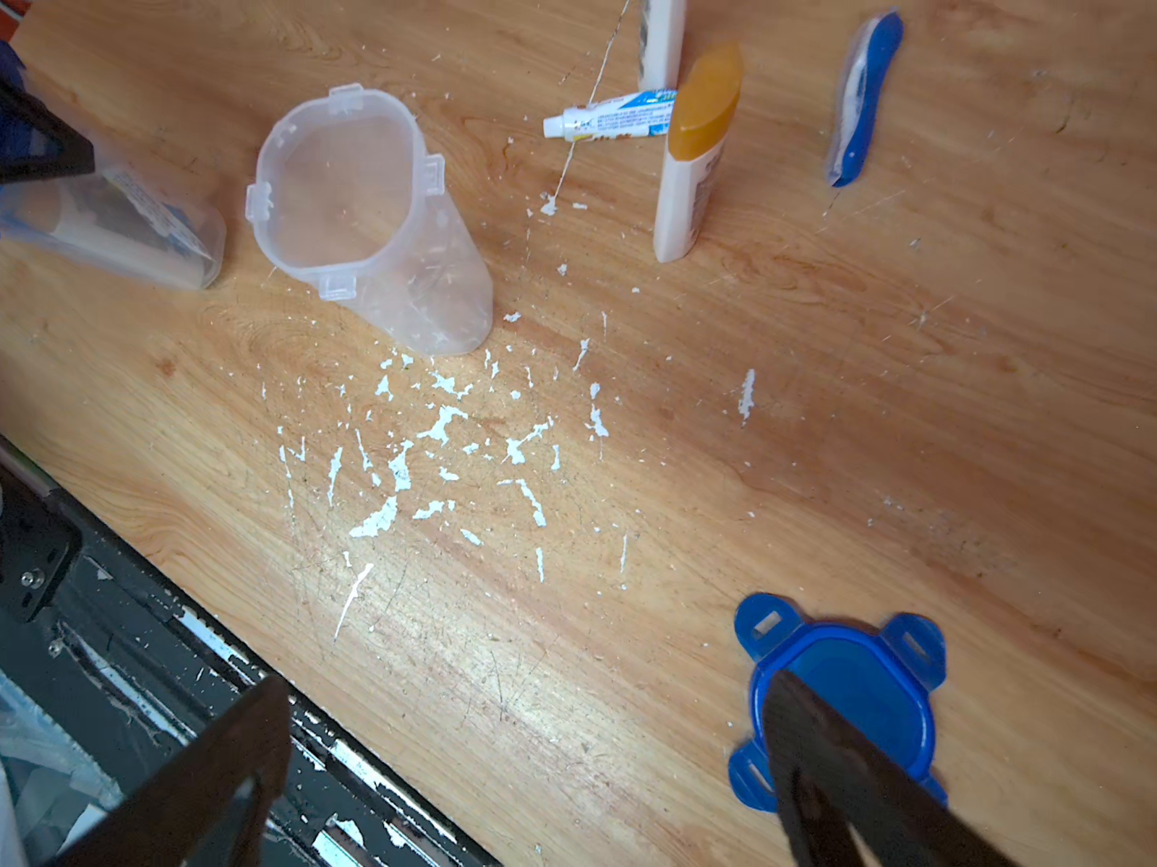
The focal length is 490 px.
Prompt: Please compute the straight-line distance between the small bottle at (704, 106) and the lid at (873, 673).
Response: 27.0 centimeters

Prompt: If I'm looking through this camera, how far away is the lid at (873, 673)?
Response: 25.3 centimeters

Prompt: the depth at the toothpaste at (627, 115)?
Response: 31.6 centimeters

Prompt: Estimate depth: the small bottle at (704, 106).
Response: 19.8 centimeters

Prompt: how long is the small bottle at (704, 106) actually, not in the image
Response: 11.3 centimeters

